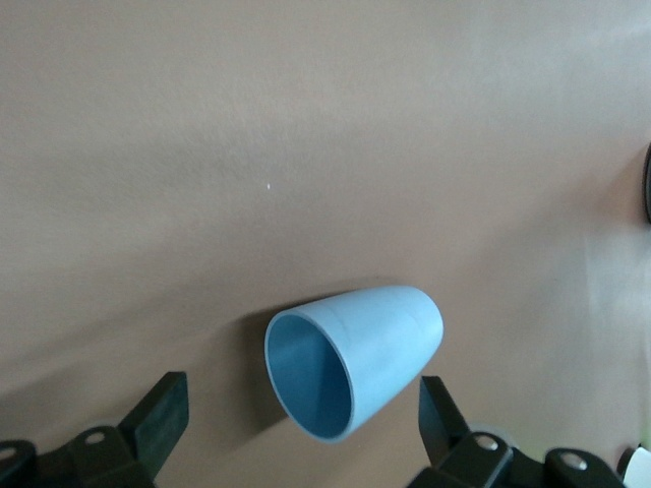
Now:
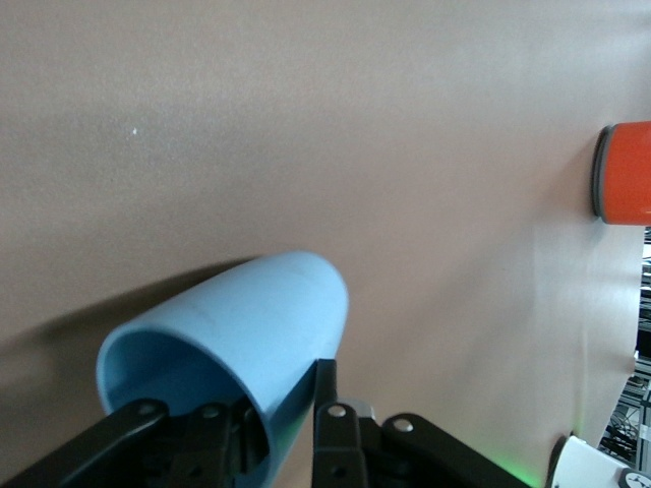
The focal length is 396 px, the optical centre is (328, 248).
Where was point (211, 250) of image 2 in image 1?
[320, 274]
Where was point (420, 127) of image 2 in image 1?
[477, 159]
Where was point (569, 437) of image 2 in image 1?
[636, 449]
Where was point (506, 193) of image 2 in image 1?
[556, 210]
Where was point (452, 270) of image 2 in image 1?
[509, 283]
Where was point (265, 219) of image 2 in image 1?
[358, 247]
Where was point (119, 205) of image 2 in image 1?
[259, 243]
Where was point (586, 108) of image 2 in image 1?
[633, 121]
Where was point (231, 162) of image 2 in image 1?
[333, 204]
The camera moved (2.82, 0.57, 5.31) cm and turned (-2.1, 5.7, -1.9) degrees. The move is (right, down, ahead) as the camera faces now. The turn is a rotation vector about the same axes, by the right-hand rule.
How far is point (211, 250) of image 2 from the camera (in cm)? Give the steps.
Match in image 1: (320, 274)
Lens distortion: small
With the camera's turn undone = (320, 274) rotated by (2.1, -5.7, 1.9) degrees = (280, 259)
Disparity in x = 280 - 211 = 69 px
Pixels from centre = 280 - 328 = -48 px
Depth = (focal length * move right - pixels from centre * move ahead) / disparity = (396 * 2.82 - (-48) * 5.31) / 69 = (1116.72 - (-254.88)) / 69 = 1371.6 / 69 = 19.9 cm
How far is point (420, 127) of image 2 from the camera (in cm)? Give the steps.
Match in image 1: (477, 159)
Lens distortion: small
With the camera's turn undone = (477, 159) rotated by (2.1, -5.7, 1.9) degrees = (438, 151)
Disparity in y = 151 - 127 = 24 px
Pixels from centre = 151 - 248 = -97 px
Depth = (focal length * move down - pixels from centre * move ahead) / disparity = (396 * 0.57 - (-97) * 5.31) / 24 = (225.72 - (-515.07)) / 24 = 740.79 / 24 = 30.9 cm
